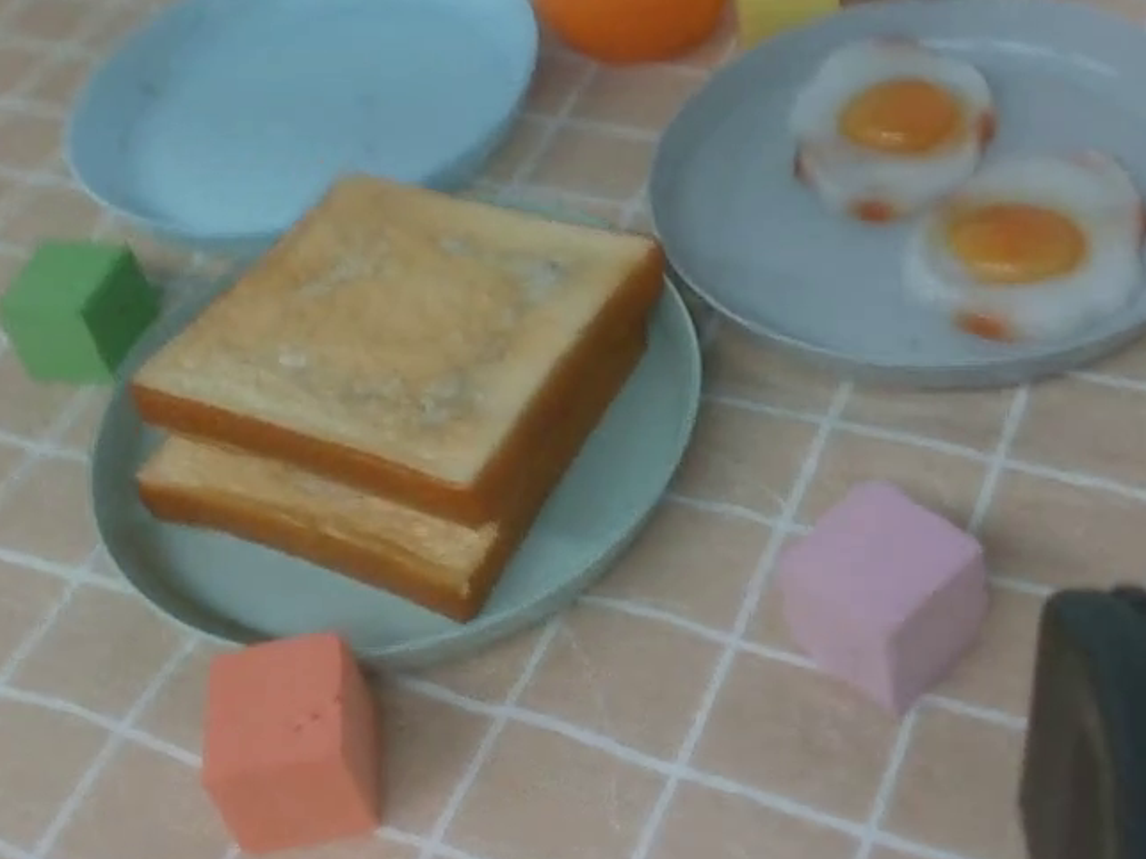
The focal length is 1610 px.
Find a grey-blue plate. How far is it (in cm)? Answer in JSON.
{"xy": [1100, 89], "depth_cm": 55.5}
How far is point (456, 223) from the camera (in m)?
0.51
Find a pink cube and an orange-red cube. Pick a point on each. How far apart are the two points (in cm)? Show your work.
Pink cube: pixel (887, 569), depth ≈ 39.1 cm
Orange-red cube: pixel (285, 706), depth ≈ 39.7 cm
Gap across the image ≈ 15.0 cm
Depth gap = 39.7 − 39.1 = 0.6 cm
Total distance = √(gap across the image² + depth gap²) = √(15.0² + 0.6²) = 15.0 cm
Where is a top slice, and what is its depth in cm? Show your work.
Position in the image: (411, 356)
Edge pixels: (236, 280), (612, 397)
Size in the image = √((612 − 236)² + (397 − 280)²) = 394 px
Real size ≈ 12.2 cm
Depth = focal length × real size / size in the image = 1610 × 12.2 / 394 = 49.9 cm
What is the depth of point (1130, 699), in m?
0.09
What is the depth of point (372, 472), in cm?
43.8
